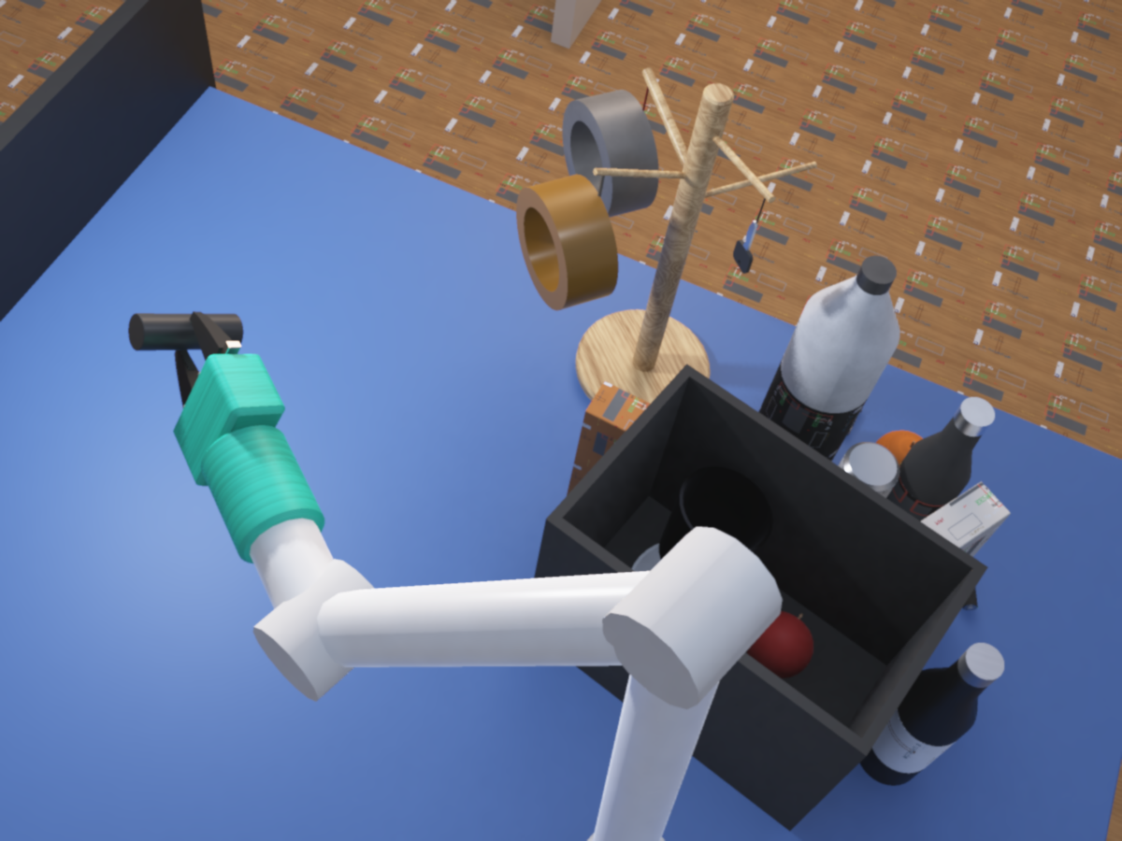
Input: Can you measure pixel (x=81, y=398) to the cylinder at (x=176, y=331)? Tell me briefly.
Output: Estimated: 43.8 centimetres.
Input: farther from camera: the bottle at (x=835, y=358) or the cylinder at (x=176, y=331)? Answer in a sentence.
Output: The bottle is further away.
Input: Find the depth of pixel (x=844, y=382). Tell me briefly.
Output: 112.3 centimetres from the camera.
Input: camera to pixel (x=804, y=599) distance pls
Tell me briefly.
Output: 121.7 centimetres, roughly.
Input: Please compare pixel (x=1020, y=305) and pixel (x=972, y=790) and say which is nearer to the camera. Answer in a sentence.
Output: Pixel (x=972, y=790) is nearer the lens.
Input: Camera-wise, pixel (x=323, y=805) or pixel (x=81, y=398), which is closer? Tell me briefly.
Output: Should be pixel (x=323, y=805).
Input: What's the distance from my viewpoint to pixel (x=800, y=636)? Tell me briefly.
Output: Looks like 114.4 centimetres.
